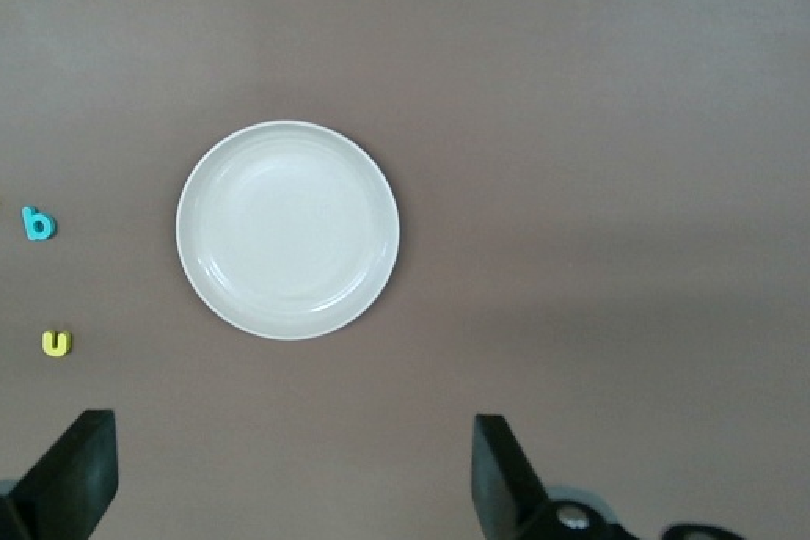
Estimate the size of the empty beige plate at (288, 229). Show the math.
Physical span ~ 20.1 cm
Edges: (175, 230), (399, 230)
Span in pixels = 399 - 175 = 224 px
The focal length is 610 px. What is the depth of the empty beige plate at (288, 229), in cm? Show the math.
Distance = focal length * physical span / span in pixels = 610 * 20.1 / 224 = 54.7 cm
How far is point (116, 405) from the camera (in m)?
0.597
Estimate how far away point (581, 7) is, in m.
0.526
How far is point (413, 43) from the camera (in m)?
0.535
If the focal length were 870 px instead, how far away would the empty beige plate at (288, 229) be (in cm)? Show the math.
Distance = focal length * physical span / span in pixels = 870 * 20.1 / 224 = 78.1 cm
